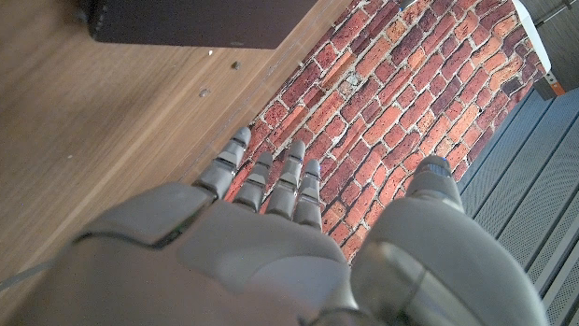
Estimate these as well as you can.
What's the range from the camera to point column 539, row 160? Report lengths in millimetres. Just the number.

1429

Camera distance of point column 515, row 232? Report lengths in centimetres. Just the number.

126

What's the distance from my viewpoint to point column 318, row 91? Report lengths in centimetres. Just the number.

81

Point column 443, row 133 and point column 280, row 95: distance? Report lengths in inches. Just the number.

28

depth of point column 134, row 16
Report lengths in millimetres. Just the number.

115

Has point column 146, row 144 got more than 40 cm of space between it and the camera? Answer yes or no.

no

